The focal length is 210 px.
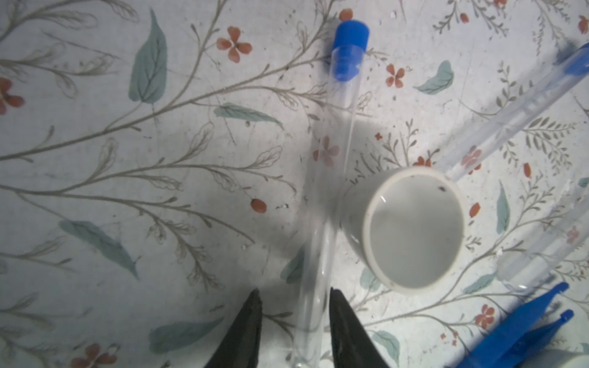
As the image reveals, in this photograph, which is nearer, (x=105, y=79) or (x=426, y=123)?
(x=105, y=79)

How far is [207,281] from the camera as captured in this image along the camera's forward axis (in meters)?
0.10

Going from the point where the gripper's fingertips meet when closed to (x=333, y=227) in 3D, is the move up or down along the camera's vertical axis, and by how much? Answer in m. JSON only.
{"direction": "up", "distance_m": 0.030}

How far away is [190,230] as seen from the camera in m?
0.09

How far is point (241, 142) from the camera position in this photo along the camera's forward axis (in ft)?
0.31

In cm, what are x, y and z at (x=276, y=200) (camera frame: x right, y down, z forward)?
(-0.9, 0.7, 10.0)

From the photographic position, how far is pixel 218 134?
0.09m

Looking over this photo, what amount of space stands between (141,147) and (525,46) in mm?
227

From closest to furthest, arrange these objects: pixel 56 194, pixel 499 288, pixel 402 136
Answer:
pixel 56 194
pixel 402 136
pixel 499 288

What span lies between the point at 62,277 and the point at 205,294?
5.5 cm

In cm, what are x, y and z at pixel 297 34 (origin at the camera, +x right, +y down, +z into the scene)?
(0.1, -6.7, 9.9)

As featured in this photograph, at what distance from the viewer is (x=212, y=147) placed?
0.09 metres

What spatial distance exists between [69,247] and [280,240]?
0.09 metres

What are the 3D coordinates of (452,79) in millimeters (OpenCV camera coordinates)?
(91, -57, 120)

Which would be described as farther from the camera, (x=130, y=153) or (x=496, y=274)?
(x=496, y=274)

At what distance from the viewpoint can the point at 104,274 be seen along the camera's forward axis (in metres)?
0.09

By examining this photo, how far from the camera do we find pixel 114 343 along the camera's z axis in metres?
0.09

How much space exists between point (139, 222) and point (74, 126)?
0.140ft

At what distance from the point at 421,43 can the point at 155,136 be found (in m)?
0.14

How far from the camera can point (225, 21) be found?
9.2 centimetres

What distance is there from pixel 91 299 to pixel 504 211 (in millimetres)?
227

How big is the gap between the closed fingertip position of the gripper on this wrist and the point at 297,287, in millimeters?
11

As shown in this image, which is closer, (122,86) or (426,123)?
(122,86)

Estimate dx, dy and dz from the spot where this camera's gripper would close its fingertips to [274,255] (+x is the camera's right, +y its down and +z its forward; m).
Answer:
(-0.009, -0.018, 0.007)

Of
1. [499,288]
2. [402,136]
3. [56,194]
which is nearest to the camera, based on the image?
[56,194]

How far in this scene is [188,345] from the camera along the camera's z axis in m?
0.09

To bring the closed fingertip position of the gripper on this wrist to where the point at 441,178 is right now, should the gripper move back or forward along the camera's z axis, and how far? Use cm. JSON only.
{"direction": "back", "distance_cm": 1.7}
